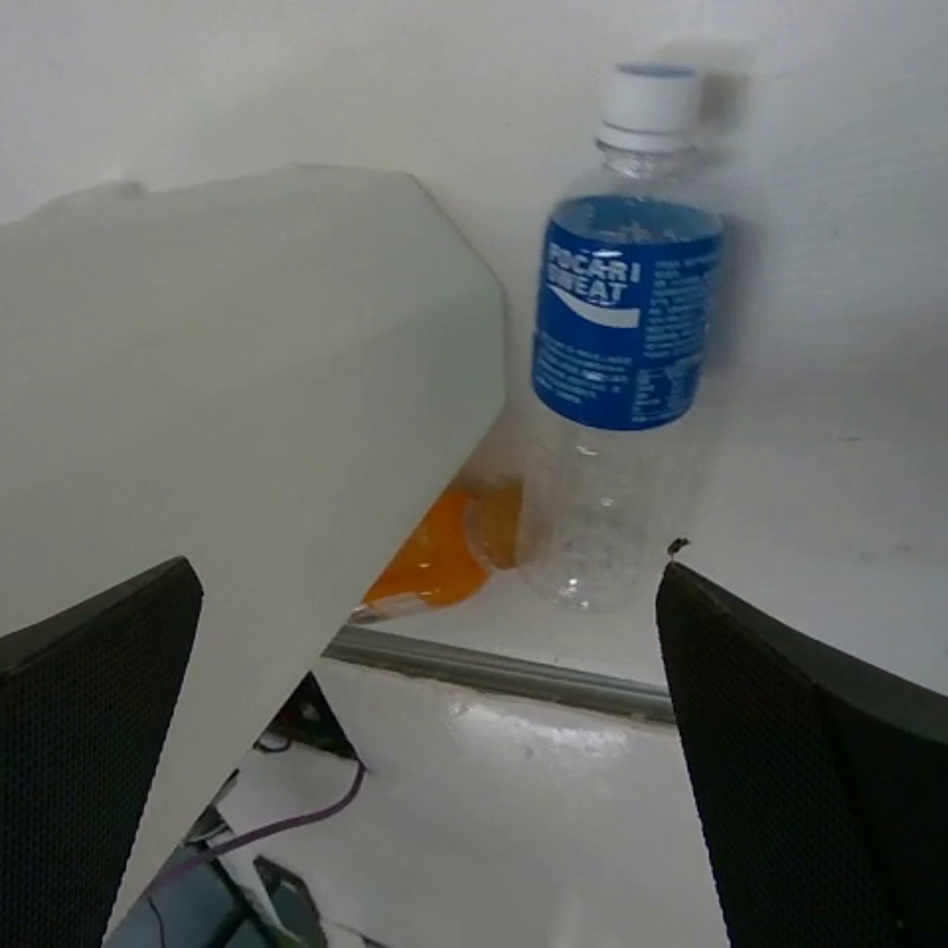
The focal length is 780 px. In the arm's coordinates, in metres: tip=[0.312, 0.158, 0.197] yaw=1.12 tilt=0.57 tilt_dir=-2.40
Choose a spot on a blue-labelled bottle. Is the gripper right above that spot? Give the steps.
Blue-labelled bottle: pixel (631, 251)
Spot straight below the gripper: (668, 299)
Offset right in the picture ≈ -0.013 m
Offset up in the picture ≈ 0.014 m
Picture right, in the arm's axes = (cos(yaw), sin(yaw)) = (cos(1.12), sin(1.12)) = (0.436, 0.900)
Picture up, in the arm's axes = (-sin(yaw), cos(yaw)) = (-0.900, 0.436)
Move = offset right * picture right + offset up * picture up = -0.013 * (0.436, 0.900) + 0.014 * (-0.900, 0.436) = (-0.018, -0.006) m
Target = tip + move = (0.312, 0.158) + (-0.018, -0.006) = (0.294, 0.152) m
Length of the move = sqrt((-0.018)^2 + (-0.006)^2) = 0.019 m
Lined up (within 0.02 m)? 0.019 < 0.02, so yes
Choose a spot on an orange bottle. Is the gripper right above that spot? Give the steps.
Orange bottle: pixel (461, 542)
Spot straight below the gripper: (668, 299)
Offset right in the picture ≈ -0.081 m
Offset up in the picture ≈ -0.156 m
Picture right, in the arm's axes = (cos(yaw), sin(yaw)) = (cos(1.12), sin(1.12)) = (0.436, 0.900)
Picture up, in the arm's axes = (-sin(yaw), cos(yaw)) = (-0.900, 0.436)
Move = offset right * picture right + offset up * picture up = -0.081 * (0.436, 0.900) + (-0.156) * (-0.900, 0.436) = (0.105, -0.141) m
Target = tip + move = (0.312, 0.158) + (0.105, -0.141) = (0.417, 0.017) m
Length of the move = sqrt(0.105^2 + (-0.141)^2) = 0.176 m
Lined up (within 0.02 m)? 0.176 >= 0.02, so no
